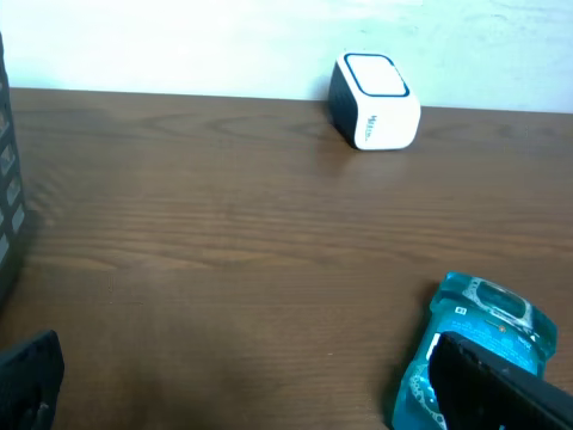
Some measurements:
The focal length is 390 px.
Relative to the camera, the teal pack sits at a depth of 0.252 m.
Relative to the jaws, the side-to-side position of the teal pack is 0.154 m right.
